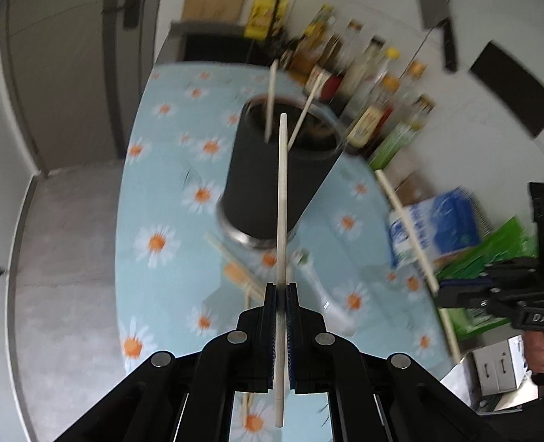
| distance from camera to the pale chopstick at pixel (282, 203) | 0.136m |
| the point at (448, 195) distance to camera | 0.342m |
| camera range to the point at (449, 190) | 0.368m |
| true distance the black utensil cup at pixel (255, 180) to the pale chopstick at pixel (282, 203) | 0.103m |
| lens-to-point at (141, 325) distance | 0.229m |
